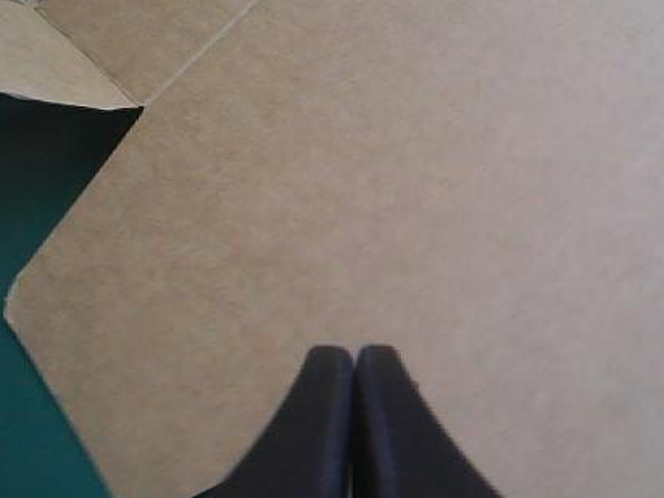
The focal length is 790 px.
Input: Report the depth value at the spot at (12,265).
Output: About 337 mm
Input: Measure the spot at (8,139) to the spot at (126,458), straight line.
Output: About 183 mm
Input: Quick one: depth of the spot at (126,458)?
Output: About 282 mm
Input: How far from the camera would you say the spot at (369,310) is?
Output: About 312 mm
